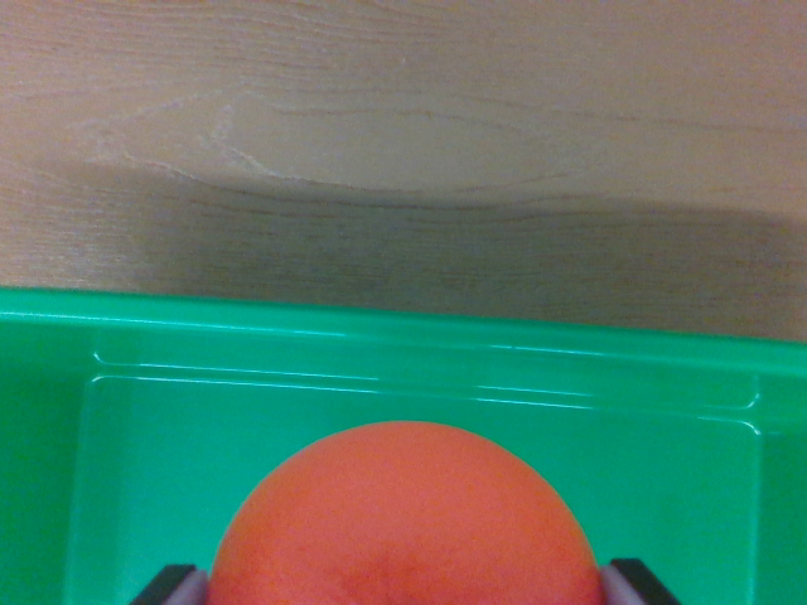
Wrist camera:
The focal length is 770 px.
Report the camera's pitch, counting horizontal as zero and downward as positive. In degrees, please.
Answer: 86
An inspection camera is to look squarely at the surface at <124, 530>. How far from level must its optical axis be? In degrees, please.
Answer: 88
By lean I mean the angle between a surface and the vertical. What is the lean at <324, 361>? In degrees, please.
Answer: 18
